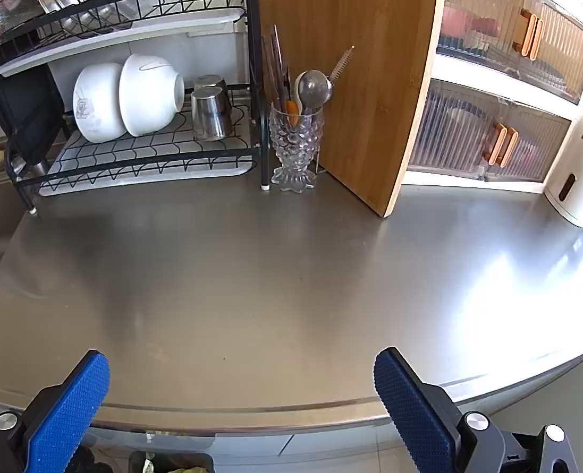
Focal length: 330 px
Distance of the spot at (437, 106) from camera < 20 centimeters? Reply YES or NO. NO
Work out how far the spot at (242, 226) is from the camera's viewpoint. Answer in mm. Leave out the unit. 427
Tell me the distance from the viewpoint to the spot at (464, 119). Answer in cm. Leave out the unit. 43.4
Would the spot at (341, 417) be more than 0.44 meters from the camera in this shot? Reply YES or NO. NO
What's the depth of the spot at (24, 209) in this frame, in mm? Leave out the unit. 585
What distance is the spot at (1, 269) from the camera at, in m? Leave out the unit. 0.346
